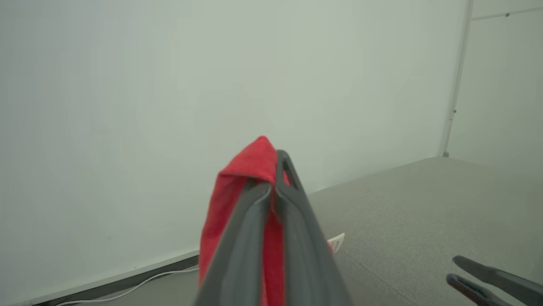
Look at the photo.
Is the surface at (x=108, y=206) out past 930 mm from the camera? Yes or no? no
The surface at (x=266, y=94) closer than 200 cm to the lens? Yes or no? yes
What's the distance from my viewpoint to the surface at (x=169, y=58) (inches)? 24 in.
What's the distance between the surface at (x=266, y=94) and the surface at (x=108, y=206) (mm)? Roughly 613 mm in a straight line.
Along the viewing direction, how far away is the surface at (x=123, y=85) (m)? Maybe 0.56 m.
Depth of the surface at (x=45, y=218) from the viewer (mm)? It's 545 mm away.
